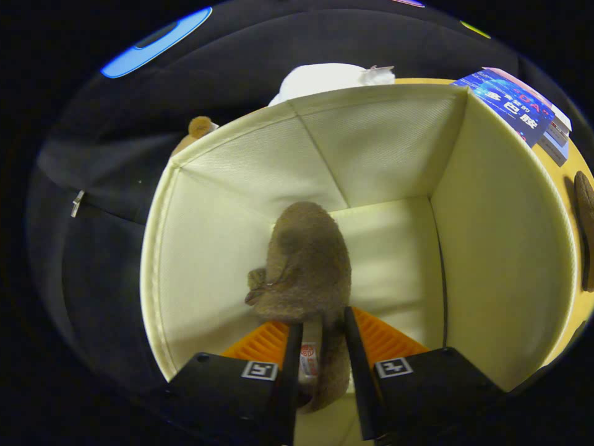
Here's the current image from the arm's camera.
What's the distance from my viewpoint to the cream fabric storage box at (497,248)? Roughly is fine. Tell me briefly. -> About 7 centimetres from the camera.
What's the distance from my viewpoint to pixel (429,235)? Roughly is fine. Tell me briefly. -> About 18 centimetres from the camera.
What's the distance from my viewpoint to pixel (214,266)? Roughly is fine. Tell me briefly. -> About 14 centimetres from the camera.
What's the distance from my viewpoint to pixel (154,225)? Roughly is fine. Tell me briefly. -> About 10 centimetres from the camera.
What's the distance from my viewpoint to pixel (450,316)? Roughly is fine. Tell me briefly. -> About 13 centimetres from the camera.
